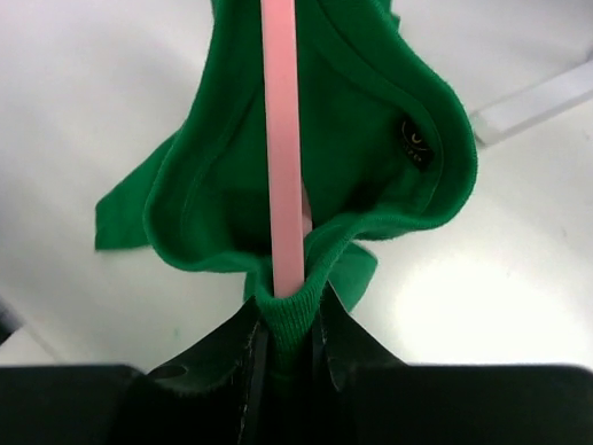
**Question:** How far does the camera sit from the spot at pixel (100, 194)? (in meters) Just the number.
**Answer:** 0.420

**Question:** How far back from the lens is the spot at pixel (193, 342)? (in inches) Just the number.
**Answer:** 14.4

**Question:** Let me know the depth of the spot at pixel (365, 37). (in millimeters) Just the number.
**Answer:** 120

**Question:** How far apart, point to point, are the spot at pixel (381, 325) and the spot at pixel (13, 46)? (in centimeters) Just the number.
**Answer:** 47.8

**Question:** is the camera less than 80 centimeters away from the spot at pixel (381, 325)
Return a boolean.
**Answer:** true

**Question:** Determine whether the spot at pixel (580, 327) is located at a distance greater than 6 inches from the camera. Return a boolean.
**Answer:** true

